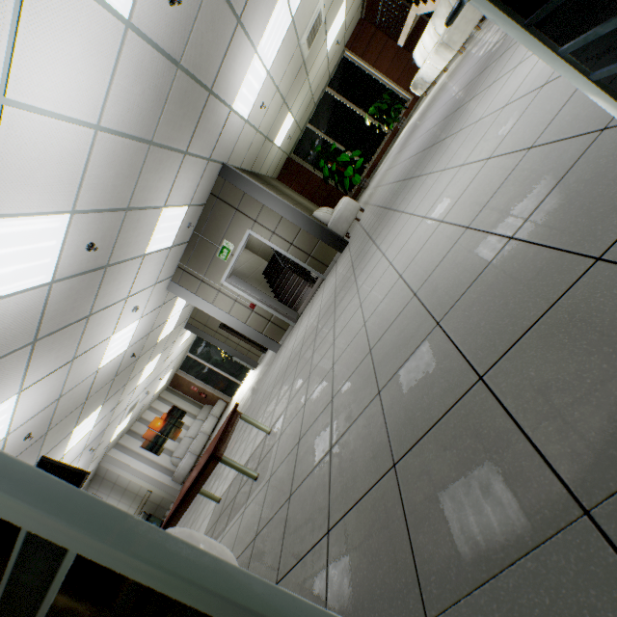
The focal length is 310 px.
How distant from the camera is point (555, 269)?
105 cm

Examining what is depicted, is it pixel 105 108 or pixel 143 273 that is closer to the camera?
pixel 105 108

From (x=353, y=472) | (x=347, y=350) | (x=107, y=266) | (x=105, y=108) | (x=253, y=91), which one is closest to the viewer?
(x=353, y=472)

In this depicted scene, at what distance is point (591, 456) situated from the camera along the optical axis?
67 centimetres

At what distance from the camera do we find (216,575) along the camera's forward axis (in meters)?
0.67

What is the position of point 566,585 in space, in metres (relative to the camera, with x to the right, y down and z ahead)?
(0.50, 0.53, 0.59)

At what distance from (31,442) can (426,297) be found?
7.57 metres

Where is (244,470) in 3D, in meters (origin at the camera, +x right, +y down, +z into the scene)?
(-0.63, 1.60, 3.04)

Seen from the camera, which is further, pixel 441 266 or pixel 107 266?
pixel 107 266

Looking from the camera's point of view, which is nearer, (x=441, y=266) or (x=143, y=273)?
(x=441, y=266)

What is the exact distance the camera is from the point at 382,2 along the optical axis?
9.43 metres

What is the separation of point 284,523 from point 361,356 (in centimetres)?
118

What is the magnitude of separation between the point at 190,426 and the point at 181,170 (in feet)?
44.1

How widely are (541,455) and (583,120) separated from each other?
1511 mm

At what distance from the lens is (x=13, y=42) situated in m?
2.21

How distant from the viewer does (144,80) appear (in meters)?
3.47

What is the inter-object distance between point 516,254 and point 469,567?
1118 millimetres

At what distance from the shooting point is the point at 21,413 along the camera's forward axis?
4949mm

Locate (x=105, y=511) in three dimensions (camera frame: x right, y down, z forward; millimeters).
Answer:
(-430, 430, 654)

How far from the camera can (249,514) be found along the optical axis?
2.67 m

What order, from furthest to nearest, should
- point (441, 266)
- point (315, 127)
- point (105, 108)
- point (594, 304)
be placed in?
point (315, 127) → point (105, 108) → point (441, 266) → point (594, 304)

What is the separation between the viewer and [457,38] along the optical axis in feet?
22.9

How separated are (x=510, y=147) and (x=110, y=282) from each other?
5705mm
